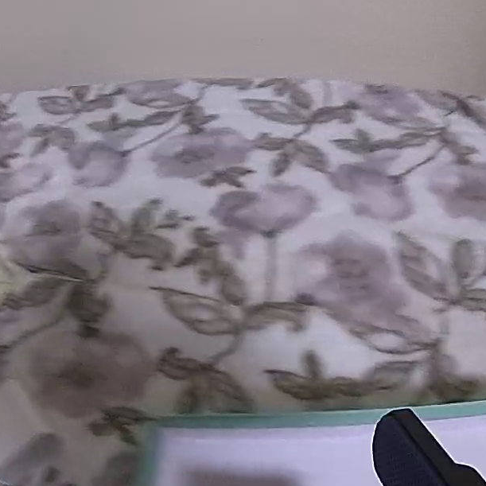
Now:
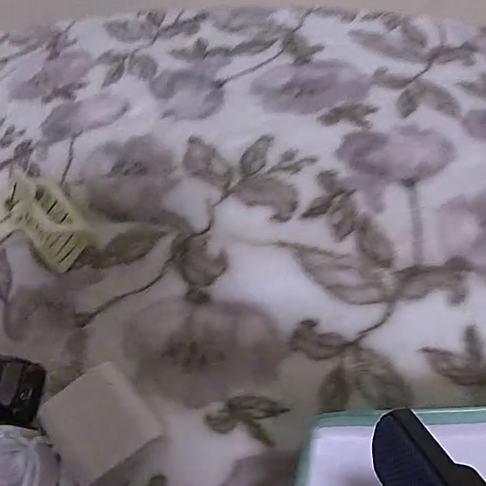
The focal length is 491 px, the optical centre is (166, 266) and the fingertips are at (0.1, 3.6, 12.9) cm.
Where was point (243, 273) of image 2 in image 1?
[123, 312]
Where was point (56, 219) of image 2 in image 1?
out of view
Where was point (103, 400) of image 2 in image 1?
[12, 411]
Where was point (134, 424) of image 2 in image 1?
[34, 429]
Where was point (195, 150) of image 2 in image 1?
[97, 212]
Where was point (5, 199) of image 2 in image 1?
out of view
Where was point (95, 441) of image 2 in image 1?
[5, 443]
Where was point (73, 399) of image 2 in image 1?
out of view
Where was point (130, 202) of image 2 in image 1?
[42, 257]
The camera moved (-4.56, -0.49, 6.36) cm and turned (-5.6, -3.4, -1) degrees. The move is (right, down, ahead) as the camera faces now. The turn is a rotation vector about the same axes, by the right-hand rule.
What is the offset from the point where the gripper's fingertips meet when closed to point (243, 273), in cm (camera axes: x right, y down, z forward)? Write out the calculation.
Match in image 1: (123, 312)
Lens distortion: small
With the camera's turn undone = (123, 312) rotated by (5.6, 3.4, 1) degrees = (152, 263)
Disparity in x = 152 - 243 = -91 px
Pixels from centre = 152 - 166 = -14 px
Depth = (focal length * move right - pixels from centre * move ahead) / disparity = (491 * (-4.56) - (-14) * 6.36) / (-91) = (-2238.96 - (-89.04)) / (-91) = -2149.92 / (-91) = 23.6 cm
Right of the camera = (x - centre x) * depth / focal length = (243 - 166) * 23.6 / 491 = 3.7 cm
Down from the camera = (y - centre y) * depth / focal length = (273 - 266) * 23.6 / 491 = 0.3 cm
Offset = (right, down, depth) - fingertips = (3.7, 0.3, 23.6) - (0.1, 3.6, 12.9) = (3.6, -3.3, 10.7) cm
If I closed now, would that point be between the fingertips? no
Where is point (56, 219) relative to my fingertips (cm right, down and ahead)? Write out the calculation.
Match in image 1: out of view, so can't triangulate
Depth ≈ 26.3 cm
Right of the camera = (x - centre x) * depth / focal length = (56 - 166) * 26.3 / 491 = -5.9 cm
Down from the camera = (y - centre y) * depth / focal length = (219 - 266) * 26.3 / 491 = -2.5 cm
Offset = (right, down, depth) - fingertips = (-5.9, -2.5, 26.3) - (0.1, 3.6, 12.9) = (-6.0, -6.1, 13.4) cm
If I closed now, would that point be between the fingertips? no
